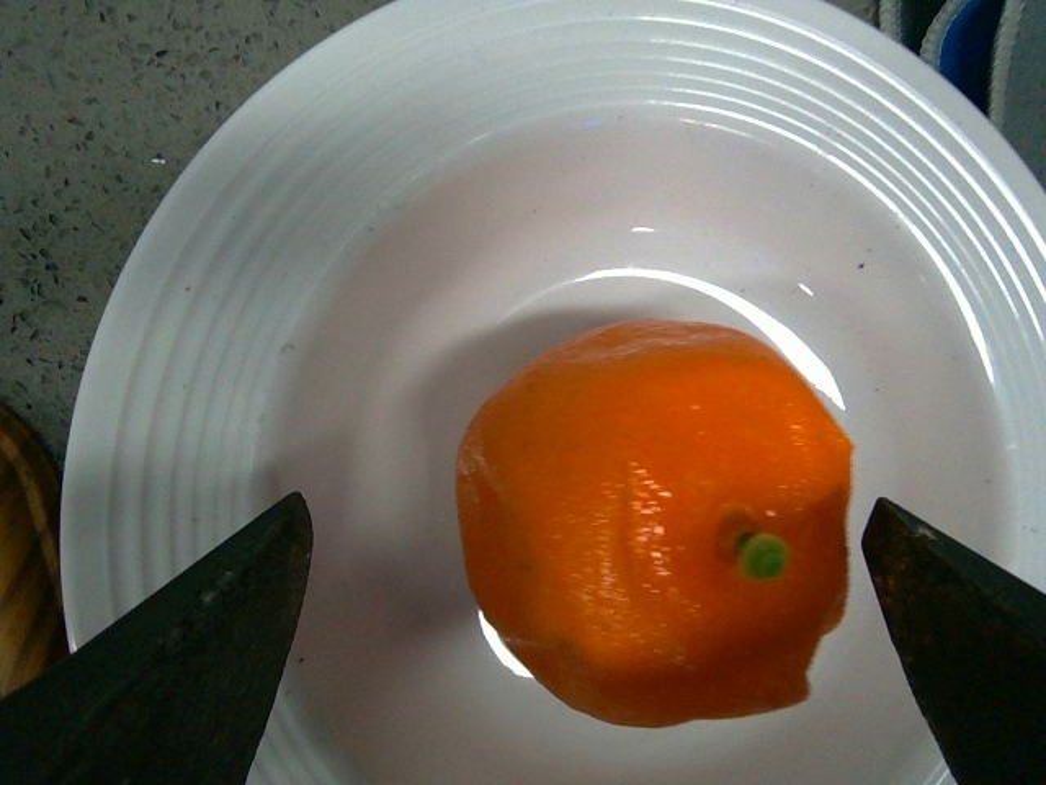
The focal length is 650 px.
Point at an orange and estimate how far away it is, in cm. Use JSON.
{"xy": [654, 524], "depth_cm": 8.8}
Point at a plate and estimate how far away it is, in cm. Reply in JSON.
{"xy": [214, 327], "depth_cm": 11.6}
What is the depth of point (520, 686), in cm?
14.3
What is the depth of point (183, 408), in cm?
11.4
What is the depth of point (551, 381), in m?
0.104
